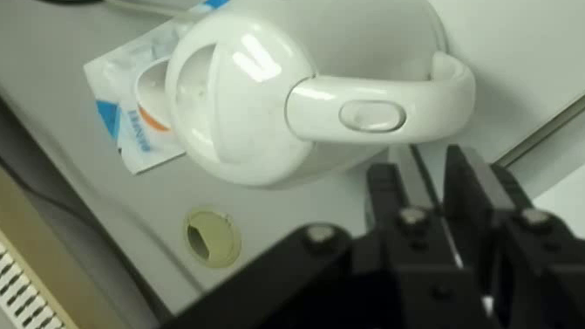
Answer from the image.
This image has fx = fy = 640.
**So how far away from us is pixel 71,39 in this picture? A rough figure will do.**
0.74 m.

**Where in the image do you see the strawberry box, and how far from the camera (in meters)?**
Not in the image.

